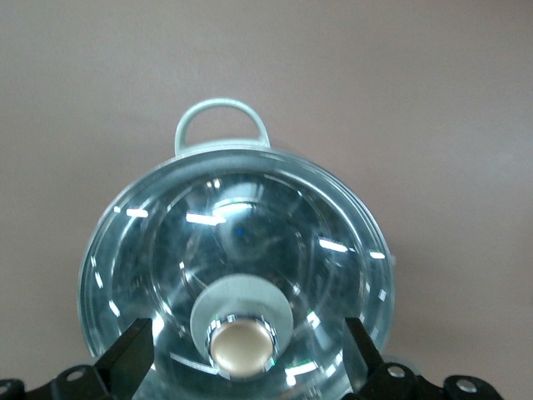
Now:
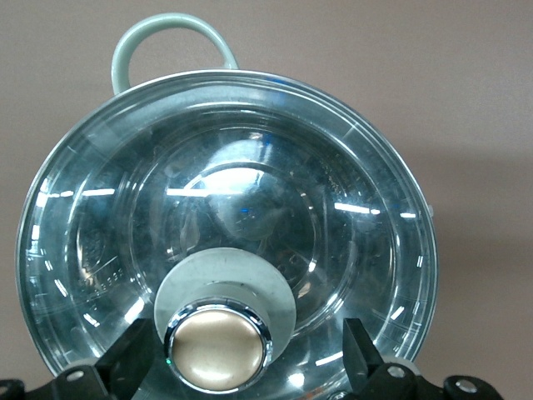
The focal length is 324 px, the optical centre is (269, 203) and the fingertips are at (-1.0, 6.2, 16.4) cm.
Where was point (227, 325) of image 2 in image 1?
[250, 332]
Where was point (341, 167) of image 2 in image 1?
[327, 213]
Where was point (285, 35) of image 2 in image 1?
[297, 102]
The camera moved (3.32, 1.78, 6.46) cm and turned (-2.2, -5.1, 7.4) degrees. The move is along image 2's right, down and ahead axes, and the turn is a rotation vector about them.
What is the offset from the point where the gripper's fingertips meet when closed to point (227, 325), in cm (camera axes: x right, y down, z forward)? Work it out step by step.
In image 1: (250, 332)
Lens distortion: small
With the camera's turn undone = (250, 332) rotated by (2.2, 5.1, -7.4) degrees = (295, 317)
Shift in x = 295 − 227 = 68 px
Pixels from centre = 295 − 269 = 26 px
Depth = (focal length × move right − pixels from centre × move ahead) ÷ shift = (324 × 3.32 − 26 × 6.46) ÷ 68 = (1075.68 − 167.96) ÷ 68 = 907.72 ÷ 68 = 13.3 cm
Right of the camera = (x − centre x) × depth ÷ focal length = (227 − 269) × 13.3 ÷ 324 = -1.7 cm
Down from the camera = (y − centre y) × depth ÷ focal length = (325 − 203) × 13.3 ÷ 324 = 5.0 cm
Offset = (right, down, depth) − fingertips = (-1.7, 5.0, 13.3) − (-1.0, 6.2, 16.4) = (-0.7, -1.2, -3.1) cm
Would the fingertips close on that exact spot? maybe
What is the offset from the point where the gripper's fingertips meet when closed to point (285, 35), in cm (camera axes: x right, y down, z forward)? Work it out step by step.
In image 1: (297, 102)
Lens distortion: small
With the camera's turn undone = (297, 102) rotated by (2.2, 5.1, -7.4) degrees = (312, 82)
Shift in y = 82 − 35 = 47 px
Pixels from centre = 82 − 203 = -121 px
Depth = (focal length × move down − pixels from centre × move ahead) ÷ shift = (324 × 1.78 − (-121) × 6.46) ÷ 47 = (576.72 − (-781.66)) ÷ 47 = 1358.38 ÷ 47 = 28.9 cm
Right of the camera = (x − centre x) × depth ÷ focal length = (285 − 269) × 28.9 ÷ 324 = 1.4 cm
Down from the camera = (y − centre y) × depth ÷ focal length = (35 − 203) × 28.9 ÷ 324 = -15.0 cm
Offset = (right, down, depth) − fingertips = (1.4, -15.0, 28.9) − (-1.0, 6.2, 16.4) = (2.4, -21.2, 12.5) cm
Would the fingertips close on that exact spot? no
